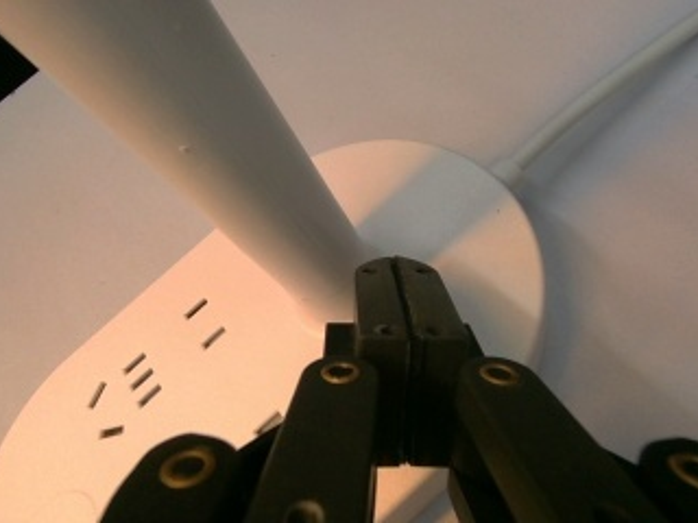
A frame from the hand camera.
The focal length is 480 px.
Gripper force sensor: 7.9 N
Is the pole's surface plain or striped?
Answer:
Plain
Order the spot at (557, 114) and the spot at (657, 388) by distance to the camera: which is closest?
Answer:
the spot at (657, 388)
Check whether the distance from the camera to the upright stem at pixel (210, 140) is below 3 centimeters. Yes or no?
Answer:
no
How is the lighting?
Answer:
Warm and uneven, with soft shadows
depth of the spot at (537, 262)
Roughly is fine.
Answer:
approximately 11 centimeters
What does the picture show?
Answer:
A black gripper in front of a white base with power-socket slots, a thick white pole and a white cable.
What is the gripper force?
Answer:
7.9 N
